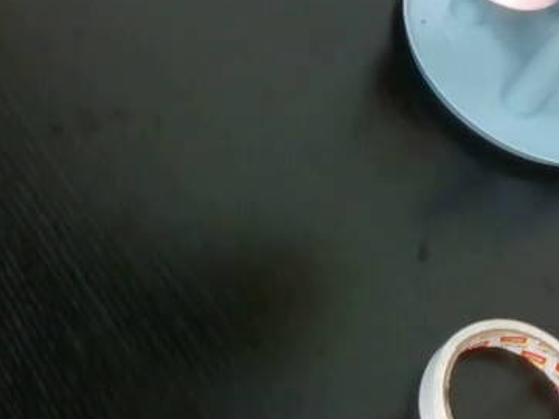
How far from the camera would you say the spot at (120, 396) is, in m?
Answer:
0.420m from the camera.
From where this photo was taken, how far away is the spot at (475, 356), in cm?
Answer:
It's 48.4cm away.
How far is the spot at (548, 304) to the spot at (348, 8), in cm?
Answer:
Looks like 21.1cm.
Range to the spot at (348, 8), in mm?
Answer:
573mm, roughly.
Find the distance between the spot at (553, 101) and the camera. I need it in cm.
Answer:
Around 57.7cm.
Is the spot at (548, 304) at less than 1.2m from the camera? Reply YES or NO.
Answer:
YES
